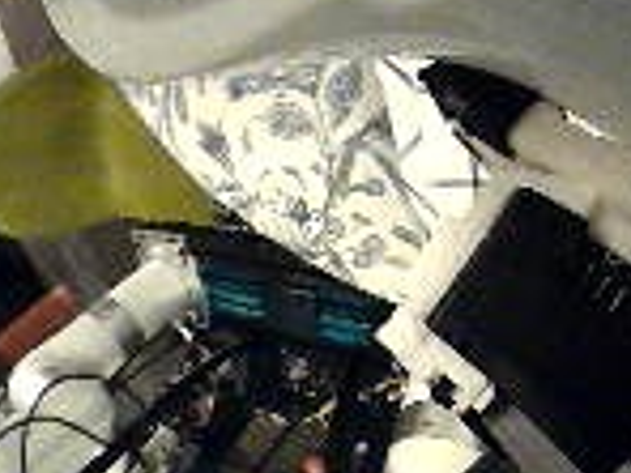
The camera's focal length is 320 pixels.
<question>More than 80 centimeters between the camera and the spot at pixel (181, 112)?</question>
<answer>Nope.</answer>
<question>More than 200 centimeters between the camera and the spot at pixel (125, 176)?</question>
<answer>Nope.</answer>
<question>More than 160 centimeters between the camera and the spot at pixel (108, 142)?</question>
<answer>Nope.</answer>
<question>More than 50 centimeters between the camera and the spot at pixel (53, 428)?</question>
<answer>Nope.</answer>
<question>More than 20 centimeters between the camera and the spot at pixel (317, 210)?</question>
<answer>Yep.</answer>
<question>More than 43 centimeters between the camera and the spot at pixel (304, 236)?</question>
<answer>Nope.</answer>
